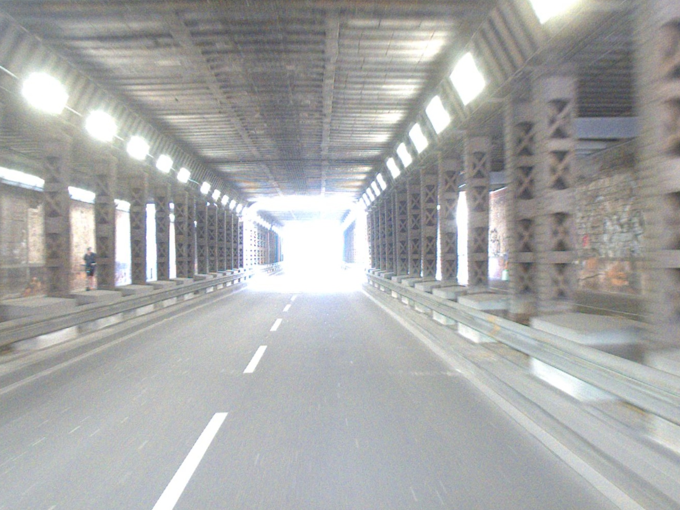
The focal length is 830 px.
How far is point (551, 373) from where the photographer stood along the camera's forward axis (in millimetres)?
8922

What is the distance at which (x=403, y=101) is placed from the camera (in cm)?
1826

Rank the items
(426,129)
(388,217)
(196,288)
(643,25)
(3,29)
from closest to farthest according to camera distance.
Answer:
(643,25) < (3,29) < (426,129) < (196,288) < (388,217)

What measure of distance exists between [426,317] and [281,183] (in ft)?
70.9

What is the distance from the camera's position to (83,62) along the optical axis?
14.1 m

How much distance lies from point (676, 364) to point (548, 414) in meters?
2.00

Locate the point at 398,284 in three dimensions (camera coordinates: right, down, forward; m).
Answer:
(1.81, 0.86, 25.74)

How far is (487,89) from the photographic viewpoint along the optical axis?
13331 mm

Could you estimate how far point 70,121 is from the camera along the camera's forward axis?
51.7 feet

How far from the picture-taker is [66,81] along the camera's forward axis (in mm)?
14677

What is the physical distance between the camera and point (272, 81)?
1647cm

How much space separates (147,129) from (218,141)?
3.70 metres

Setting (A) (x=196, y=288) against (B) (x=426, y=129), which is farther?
(A) (x=196, y=288)

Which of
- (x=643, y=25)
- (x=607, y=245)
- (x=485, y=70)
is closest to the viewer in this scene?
(x=643, y=25)

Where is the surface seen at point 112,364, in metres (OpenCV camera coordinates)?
(-3.36, 1.55, 12.30)

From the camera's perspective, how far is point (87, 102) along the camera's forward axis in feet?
52.4

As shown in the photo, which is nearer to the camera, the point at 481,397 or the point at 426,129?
the point at 481,397

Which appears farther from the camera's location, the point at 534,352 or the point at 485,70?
the point at 485,70

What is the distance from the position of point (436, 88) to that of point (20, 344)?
9.50m

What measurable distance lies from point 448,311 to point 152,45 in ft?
23.2

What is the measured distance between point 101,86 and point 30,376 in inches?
280

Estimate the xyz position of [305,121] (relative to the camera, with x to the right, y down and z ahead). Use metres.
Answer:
(-0.88, -3.27, 21.30)

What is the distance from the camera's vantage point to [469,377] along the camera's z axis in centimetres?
1069
